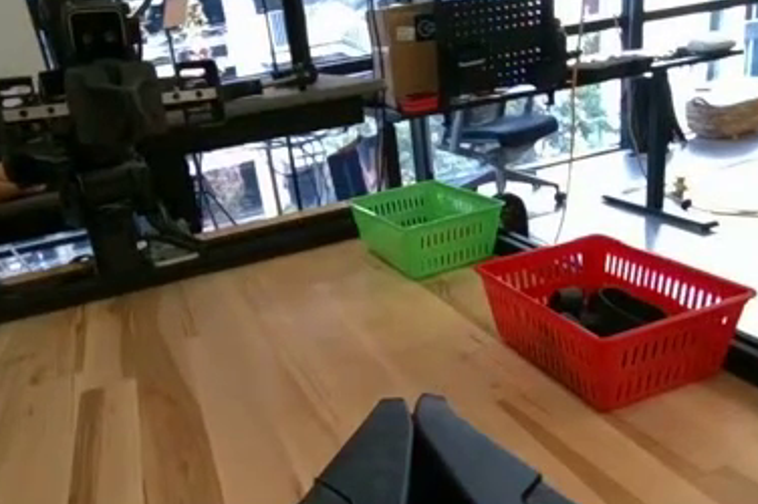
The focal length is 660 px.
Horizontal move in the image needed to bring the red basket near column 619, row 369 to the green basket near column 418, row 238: left.
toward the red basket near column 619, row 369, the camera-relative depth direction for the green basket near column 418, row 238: closer
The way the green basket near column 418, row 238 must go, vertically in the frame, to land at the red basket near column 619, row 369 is down.
